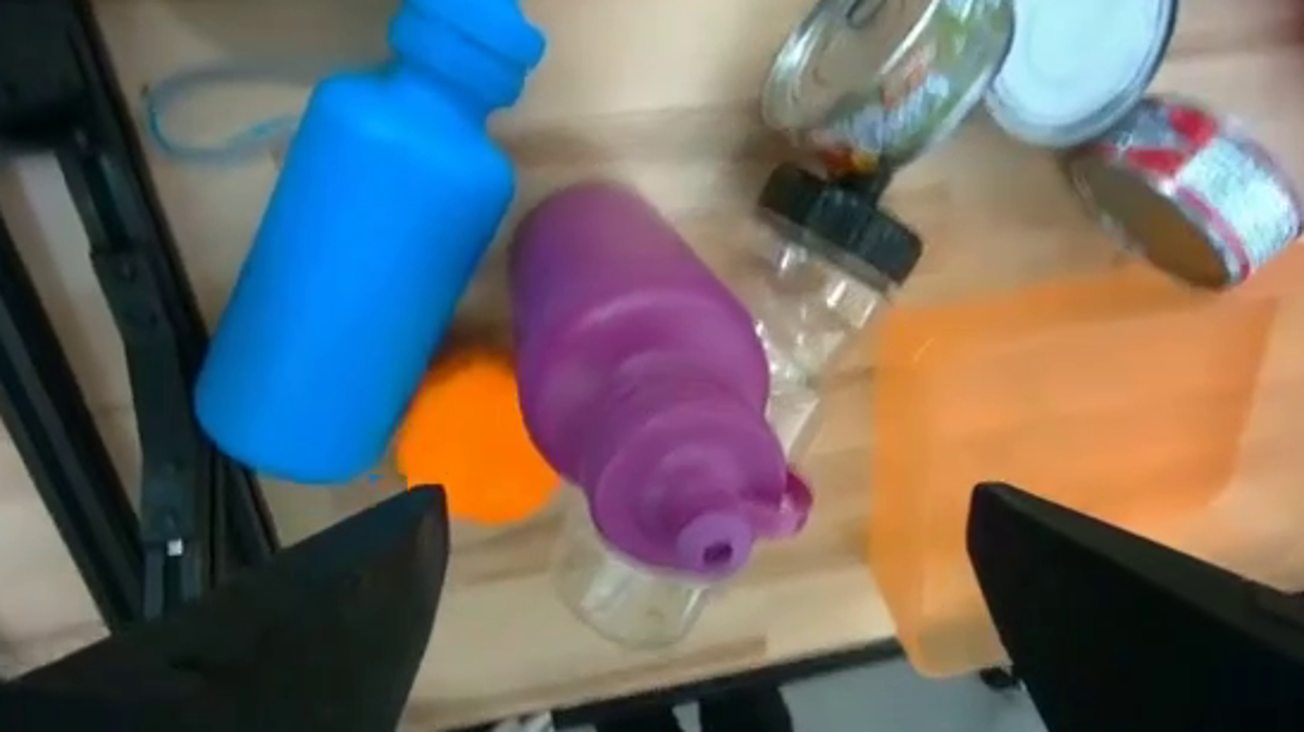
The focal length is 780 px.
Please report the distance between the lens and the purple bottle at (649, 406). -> The distance from the camera to the purple bottle at (649, 406) is 17.4 cm.
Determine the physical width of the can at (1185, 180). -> The can at (1185, 180) is approximately 7.8 cm in width.
